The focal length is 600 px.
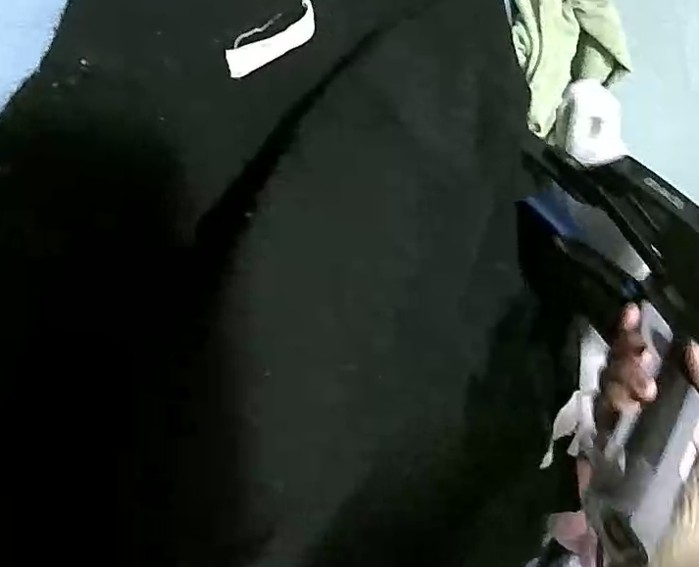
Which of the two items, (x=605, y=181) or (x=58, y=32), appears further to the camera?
(x=605, y=181)

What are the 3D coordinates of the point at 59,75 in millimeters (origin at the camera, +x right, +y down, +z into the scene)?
(-75, -62, 148)

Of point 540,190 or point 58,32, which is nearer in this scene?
point 58,32

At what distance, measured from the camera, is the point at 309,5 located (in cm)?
23.5

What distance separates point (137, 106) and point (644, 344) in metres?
0.234

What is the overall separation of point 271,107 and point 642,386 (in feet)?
0.618

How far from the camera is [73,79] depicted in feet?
0.495

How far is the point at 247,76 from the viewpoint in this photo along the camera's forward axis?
0.206 m

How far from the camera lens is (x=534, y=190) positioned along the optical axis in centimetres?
34.8

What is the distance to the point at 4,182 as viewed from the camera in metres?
0.134

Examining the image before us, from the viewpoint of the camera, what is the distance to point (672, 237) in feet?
0.871

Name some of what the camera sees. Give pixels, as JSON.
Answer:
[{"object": "black garment", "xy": [197, 289]}]

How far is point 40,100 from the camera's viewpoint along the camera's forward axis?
143mm

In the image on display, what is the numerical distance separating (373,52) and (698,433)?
0.212 meters

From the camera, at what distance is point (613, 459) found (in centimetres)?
22.4

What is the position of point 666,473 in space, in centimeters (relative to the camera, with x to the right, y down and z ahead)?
(13.5, 6.6, 21.6)

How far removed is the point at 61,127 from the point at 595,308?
28.1 centimetres
